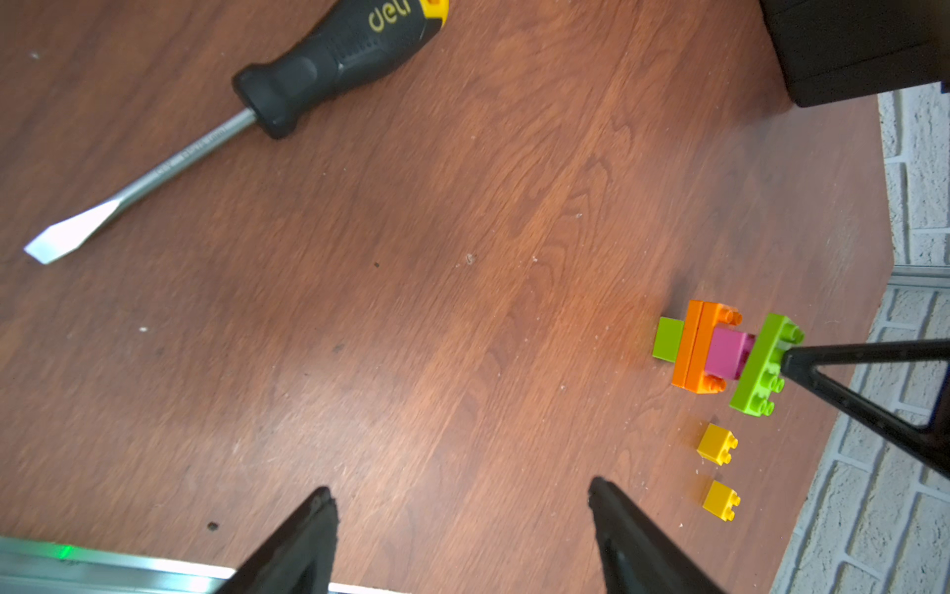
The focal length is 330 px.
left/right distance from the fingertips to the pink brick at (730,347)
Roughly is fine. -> It's 19 centimetres right.
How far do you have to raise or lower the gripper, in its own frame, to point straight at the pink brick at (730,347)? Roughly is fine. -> It's 5 centimetres down in the gripper's frame.
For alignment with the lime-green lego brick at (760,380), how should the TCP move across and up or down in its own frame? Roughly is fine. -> Move 20 centimetres right and 6 centimetres down.
